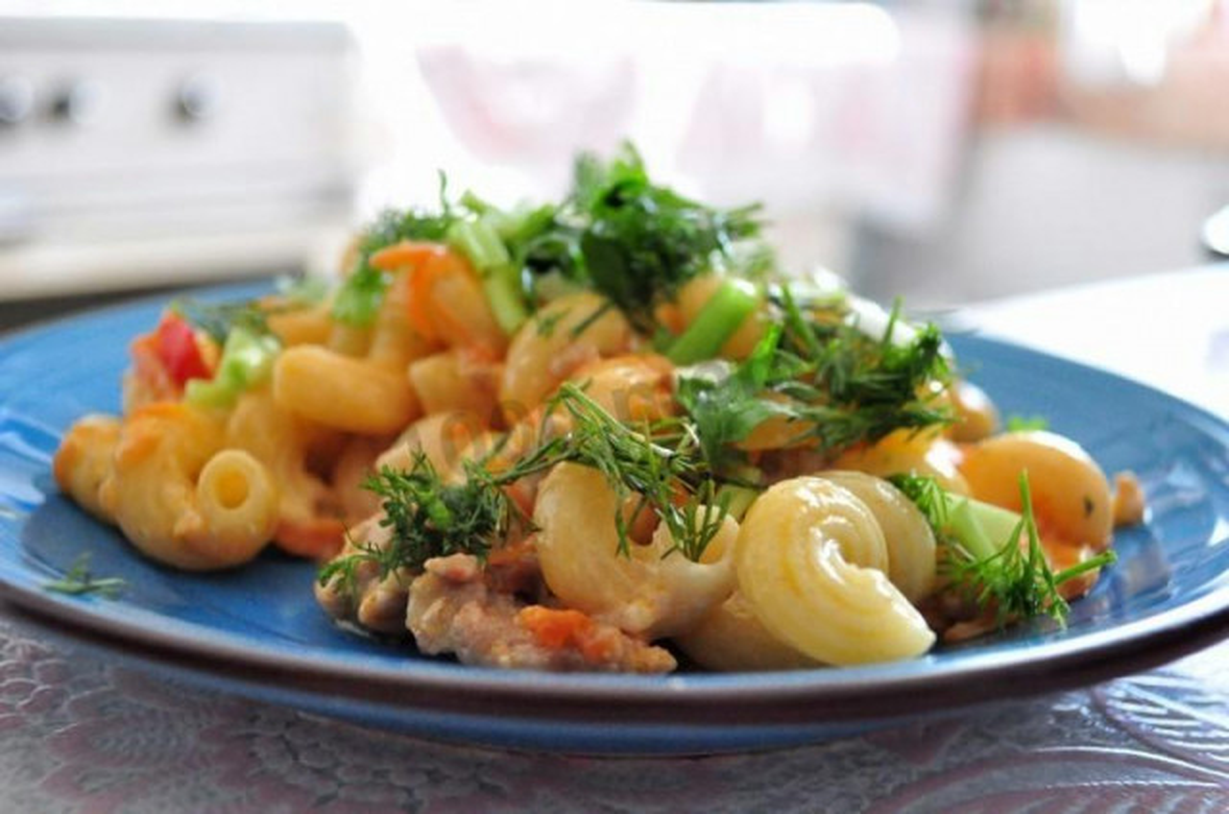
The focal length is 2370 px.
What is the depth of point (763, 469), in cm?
39.1
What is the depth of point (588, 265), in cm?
42.1
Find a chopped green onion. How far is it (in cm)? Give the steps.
Pixel: (492, 269)
Edges: (467, 221), (519, 327)
Size in the image = √((519 − 467)² + (327 − 221)²) = 118 px
Actual size ≈ 2.1 cm
Depth = focal length × actual size / size in the image = 2370 × 2.1 / 118 = 42.2 cm
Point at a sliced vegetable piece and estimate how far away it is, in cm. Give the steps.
Pixel: (237, 369)
Edges: (192, 404), (273, 336)
Size in the image = √((273 − 192)² + (404 − 336)²) = 106 px
Actual size ≈ 2.0 cm
Depth = focal length × actual size / size in the image = 2370 × 2.0 / 106 = 44.7 cm
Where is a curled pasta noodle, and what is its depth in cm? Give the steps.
Pixel: (617, 574)
Edges: (534, 511), (709, 609)
Size in the image = √((709 − 534)² + (609 − 511)²) = 201 px
Actual size ≈ 3.0 cm
Depth = focal length × actual size / size in the image = 2370 × 3.0 / 201 = 35.4 cm
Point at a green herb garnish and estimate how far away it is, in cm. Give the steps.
Pixel: (819, 386)
Edges: (684, 407), (945, 365)
Size in the image = √((945 − 684)² + (407 − 365)²) = 264 px
Actual size ≈ 4.4 cm
Depth = focal length × actual size / size in the image = 2370 × 4.4 / 264 = 39.5 cm
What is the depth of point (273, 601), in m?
0.394
